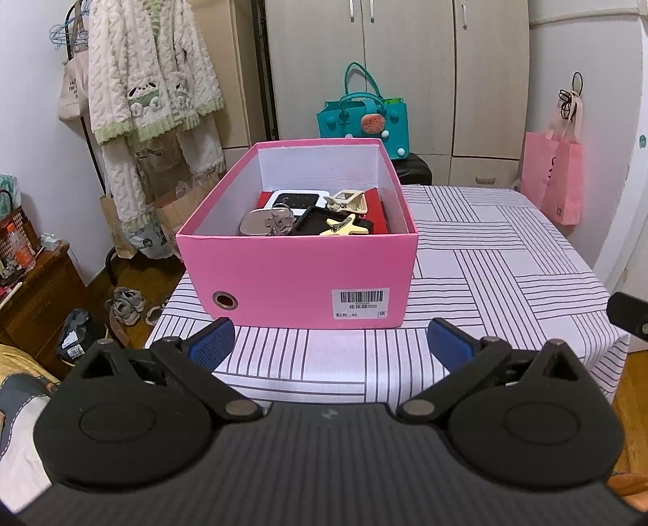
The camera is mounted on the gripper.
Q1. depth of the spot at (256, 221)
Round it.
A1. 41 cm.

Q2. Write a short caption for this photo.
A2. Open pink box on a table

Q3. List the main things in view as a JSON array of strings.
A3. ["storage box", "patterned tablecloth", "teal handbag", "pink bag", "cabinets", "hanging clothes", "shoes", "gripper"]

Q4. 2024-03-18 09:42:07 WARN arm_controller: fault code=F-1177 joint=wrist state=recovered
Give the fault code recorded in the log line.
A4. F-1177

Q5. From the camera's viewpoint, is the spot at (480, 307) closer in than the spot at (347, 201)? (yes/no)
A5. Yes.

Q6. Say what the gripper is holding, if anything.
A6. nothing

